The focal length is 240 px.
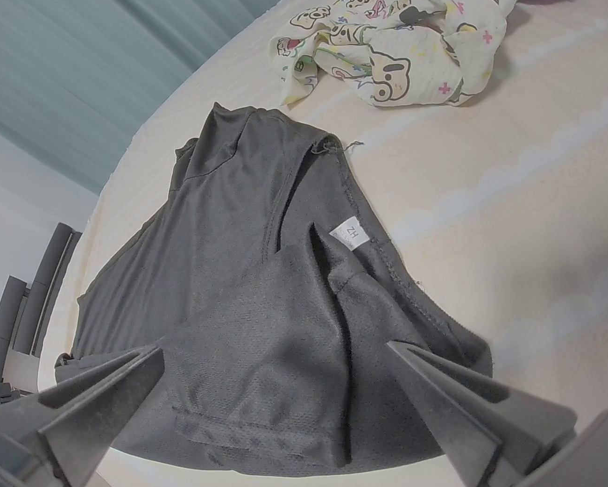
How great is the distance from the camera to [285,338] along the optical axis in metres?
0.123

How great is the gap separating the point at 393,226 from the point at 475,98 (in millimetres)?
117

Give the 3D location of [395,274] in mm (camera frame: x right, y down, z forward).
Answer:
(49, 17, 127)

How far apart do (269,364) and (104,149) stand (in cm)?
242.3

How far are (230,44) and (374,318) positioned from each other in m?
1.111

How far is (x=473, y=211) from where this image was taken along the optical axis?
0.120 metres

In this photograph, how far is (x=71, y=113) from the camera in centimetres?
121.4

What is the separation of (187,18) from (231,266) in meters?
1.597

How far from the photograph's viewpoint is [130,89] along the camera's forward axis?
48.15 inches

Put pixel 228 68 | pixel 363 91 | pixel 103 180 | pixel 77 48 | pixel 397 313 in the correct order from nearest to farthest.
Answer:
pixel 397 313 < pixel 363 91 < pixel 228 68 < pixel 77 48 < pixel 103 180

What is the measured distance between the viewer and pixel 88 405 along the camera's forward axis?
41 mm

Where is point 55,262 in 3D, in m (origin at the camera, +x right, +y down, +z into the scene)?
(-2.115, 0.208, 1.425)

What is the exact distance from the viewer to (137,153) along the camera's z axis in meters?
0.758

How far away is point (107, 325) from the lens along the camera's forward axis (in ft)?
0.882

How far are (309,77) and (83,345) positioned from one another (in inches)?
21.09

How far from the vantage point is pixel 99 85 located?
1122 mm

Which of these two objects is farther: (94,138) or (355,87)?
(94,138)

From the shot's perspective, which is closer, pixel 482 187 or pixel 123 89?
pixel 482 187

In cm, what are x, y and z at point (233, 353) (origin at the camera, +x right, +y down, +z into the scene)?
(-4.1, 6.7, 13.5)

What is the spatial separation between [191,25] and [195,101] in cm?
99.4

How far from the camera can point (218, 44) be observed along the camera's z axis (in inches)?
43.58

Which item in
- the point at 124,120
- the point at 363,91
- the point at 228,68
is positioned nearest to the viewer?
the point at 363,91

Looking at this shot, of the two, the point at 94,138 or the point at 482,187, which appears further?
the point at 94,138
